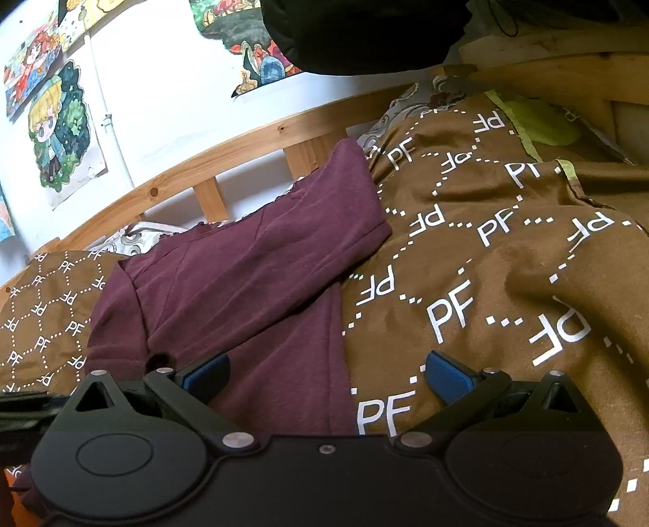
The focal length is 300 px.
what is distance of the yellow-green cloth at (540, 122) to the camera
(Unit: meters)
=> 0.224 meters
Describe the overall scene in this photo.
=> A dark maroon garment lies over brown bedding with white lettering, next to a wooden rail. Colorful drawings hang on the white wall behind it. The black gripper with blue pads is in the foreground.
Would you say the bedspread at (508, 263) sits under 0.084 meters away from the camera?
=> nope
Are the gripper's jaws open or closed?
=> Open.
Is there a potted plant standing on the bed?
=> No, there isn't.
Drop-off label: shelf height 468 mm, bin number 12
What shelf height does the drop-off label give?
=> The label gives a shelf height of 468 mm.
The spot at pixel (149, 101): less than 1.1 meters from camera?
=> yep
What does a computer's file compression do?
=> It encodes data so that a file takes up less storage space.
